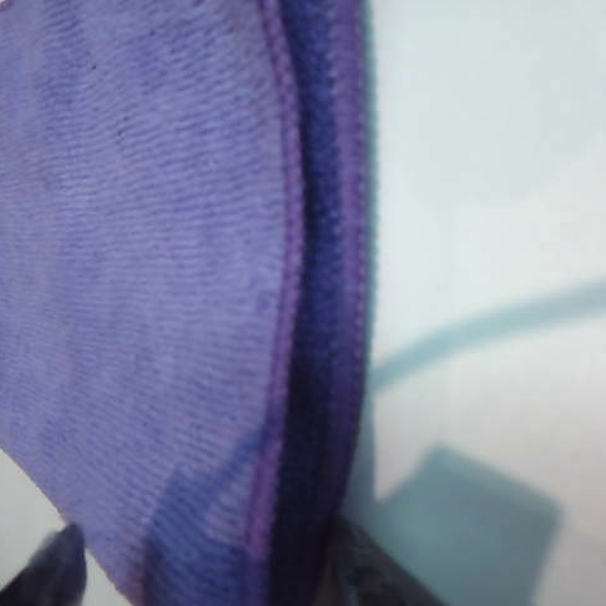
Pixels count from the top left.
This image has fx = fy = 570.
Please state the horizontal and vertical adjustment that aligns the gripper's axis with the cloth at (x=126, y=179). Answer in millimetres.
25 left / 35 up
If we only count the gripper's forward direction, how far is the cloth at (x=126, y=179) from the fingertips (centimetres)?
6.7
